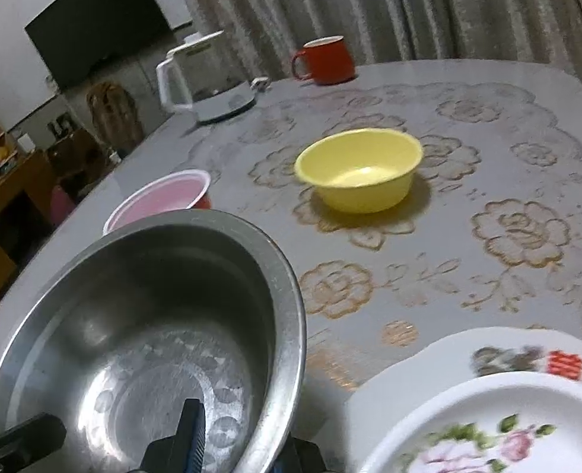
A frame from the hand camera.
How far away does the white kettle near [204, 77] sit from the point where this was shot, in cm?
65.6 cm
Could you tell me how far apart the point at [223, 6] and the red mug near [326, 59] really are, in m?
1.371 m
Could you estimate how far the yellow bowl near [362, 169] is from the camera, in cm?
37.1 cm
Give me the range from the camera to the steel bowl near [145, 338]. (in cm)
18.3 cm
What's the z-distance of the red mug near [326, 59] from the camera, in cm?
65.0 cm
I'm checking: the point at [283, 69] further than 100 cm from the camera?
Yes
